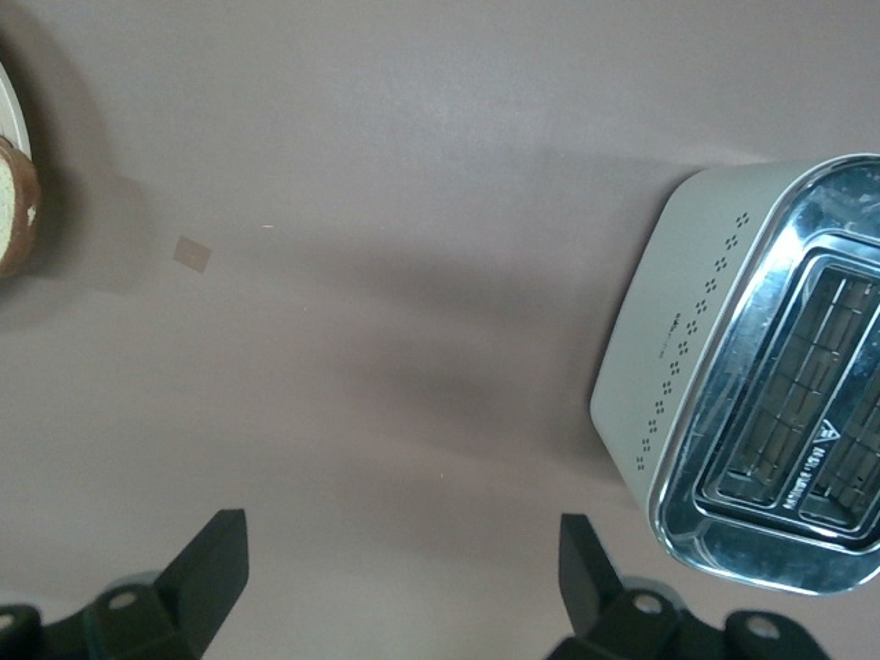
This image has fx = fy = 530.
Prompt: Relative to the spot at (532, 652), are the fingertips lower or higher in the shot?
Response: The fingertips are higher in the shot.

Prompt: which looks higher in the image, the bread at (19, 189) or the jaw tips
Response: In the image, the bread at (19, 189) appears higher than the jaw tips.

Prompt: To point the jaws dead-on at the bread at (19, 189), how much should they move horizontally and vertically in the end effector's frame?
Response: It's 30.3 cm to the left and 13.9 cm up in the gripper's frame.

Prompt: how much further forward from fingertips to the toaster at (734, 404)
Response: About 12.6 cm.

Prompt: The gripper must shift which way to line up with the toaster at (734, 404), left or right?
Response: I'm going with right.

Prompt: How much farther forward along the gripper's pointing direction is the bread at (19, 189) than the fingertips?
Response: Something like 25.0 cm.

